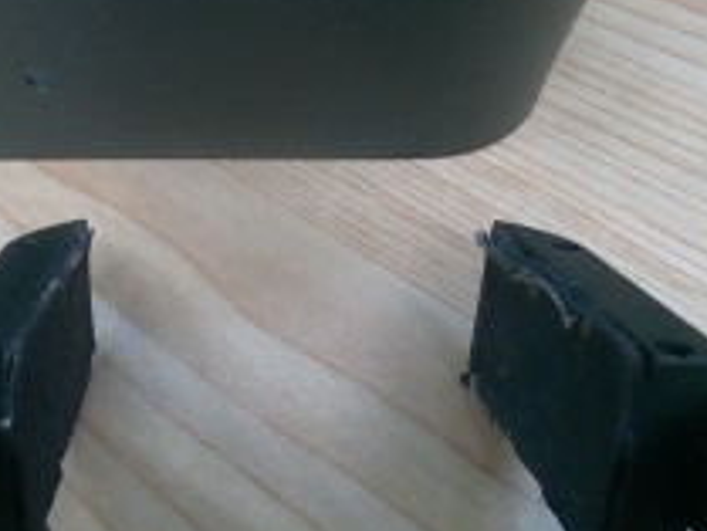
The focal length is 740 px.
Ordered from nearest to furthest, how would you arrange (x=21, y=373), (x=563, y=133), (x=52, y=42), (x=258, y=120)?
(x=21, y=373)
(x=52, y=42)
(x=258, y=120)
(x=563, y=133)

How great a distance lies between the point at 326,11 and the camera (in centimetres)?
9.7

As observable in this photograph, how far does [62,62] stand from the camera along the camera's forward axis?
0.10 metres

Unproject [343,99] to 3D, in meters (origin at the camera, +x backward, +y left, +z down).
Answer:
(-0.114, 0.002, -0.025)

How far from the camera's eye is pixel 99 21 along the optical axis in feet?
0.30

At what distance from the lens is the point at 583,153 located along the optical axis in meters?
0.14

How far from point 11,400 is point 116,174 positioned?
67mm

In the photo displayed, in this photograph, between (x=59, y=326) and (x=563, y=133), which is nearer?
(x=59, y=326)

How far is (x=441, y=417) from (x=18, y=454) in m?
0.06

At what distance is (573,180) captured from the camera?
13.3 cm

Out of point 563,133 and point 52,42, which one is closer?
point 52,42

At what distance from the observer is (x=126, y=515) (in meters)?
0.09

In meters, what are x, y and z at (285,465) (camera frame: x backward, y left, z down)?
(-0.101, 0.010, 0.027)

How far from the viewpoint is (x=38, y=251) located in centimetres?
7.7

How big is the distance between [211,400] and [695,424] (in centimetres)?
6.0

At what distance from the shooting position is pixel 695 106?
14.5 cm

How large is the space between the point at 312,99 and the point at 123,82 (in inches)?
1.13

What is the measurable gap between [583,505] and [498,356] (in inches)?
0.80

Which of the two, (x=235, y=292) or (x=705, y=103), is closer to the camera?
(x=235, y=292)

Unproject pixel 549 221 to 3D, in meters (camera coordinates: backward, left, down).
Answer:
(-0.128, -0.031, -0.007)

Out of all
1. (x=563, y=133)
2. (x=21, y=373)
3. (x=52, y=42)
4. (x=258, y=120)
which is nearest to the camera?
(x=21, y=373)

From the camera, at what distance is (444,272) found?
0.394 feet

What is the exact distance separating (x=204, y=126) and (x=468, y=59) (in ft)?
0.13
